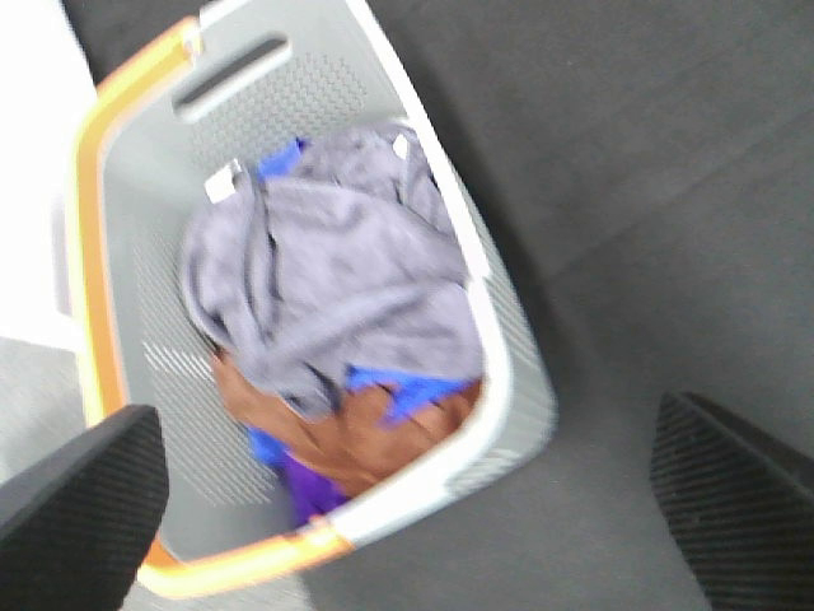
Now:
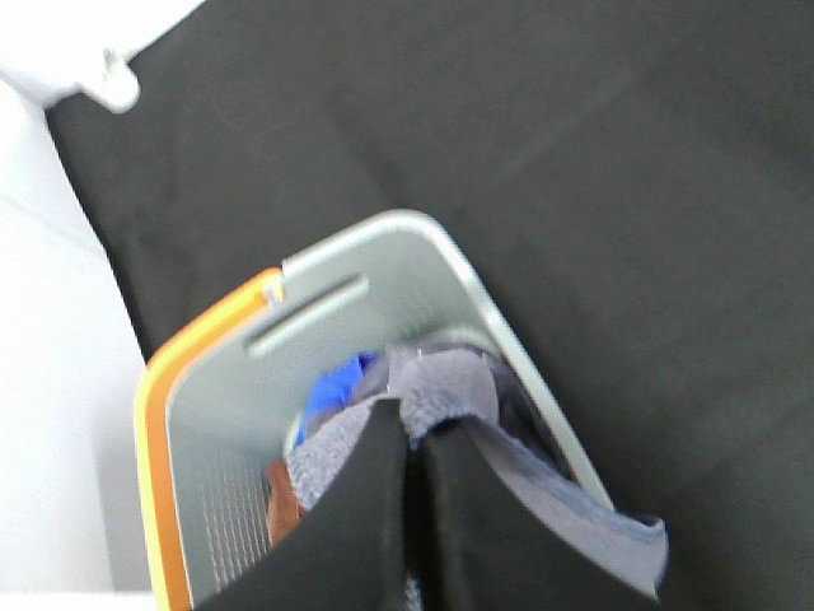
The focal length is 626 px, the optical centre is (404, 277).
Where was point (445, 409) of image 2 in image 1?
moved
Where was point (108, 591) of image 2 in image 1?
[56, 311]
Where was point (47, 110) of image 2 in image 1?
out of view
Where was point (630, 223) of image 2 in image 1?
[575, 8]
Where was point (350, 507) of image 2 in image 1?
on the gripper
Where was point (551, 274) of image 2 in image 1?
[493, 64]
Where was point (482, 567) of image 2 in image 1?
on the gripper
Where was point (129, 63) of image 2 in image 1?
out of view
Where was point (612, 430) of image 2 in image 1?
[530, 206]
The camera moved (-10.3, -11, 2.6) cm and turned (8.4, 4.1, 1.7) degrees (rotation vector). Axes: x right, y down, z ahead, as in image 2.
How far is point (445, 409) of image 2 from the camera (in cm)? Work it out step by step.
In image 1: it moved, so can't triangulate
Depth by eye ≈ 10.7 cm
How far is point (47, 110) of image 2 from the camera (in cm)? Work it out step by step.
In image 1: out of view, so can't triangulate
Depth by eye ≈ 98.3 cm
